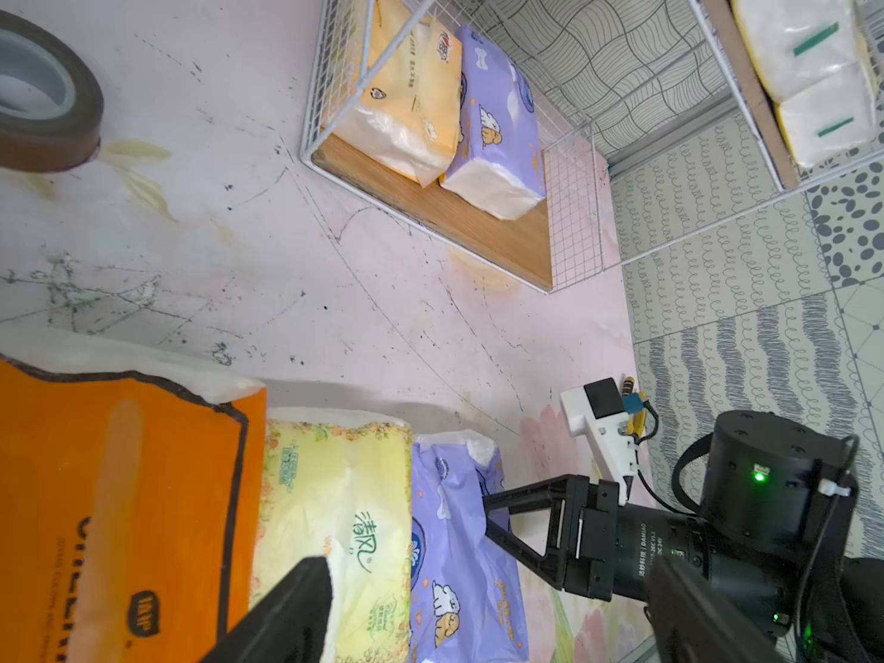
[request] Sideways move to line up with the orange pack, please.
a) 12.0 cm to the left
b) 12.0 cm to the right
[reply] a
[request] wrist view, how much up or down to line the jaws with the brown tape roll?
a) 10.2 cm up
b) 10.2 cm down
[reply] a
[request] Where along the depth axis is the orange pack, counting from the camera?
a) 6.8 cm
b) 21.8 cm
c) 39.1 cm
d) 12.1 cm
[reply] d
[request] left or right to line up w/ the brown tape roll?
a) left
b) right
[reply] a
[request] Tell me the along-axis distance from the gripper's tips to the brown tape roll.
a) 30.0 cm
b) 59.8 cm
c) 119.3 cm
d) 15.1 cm
[reply] d
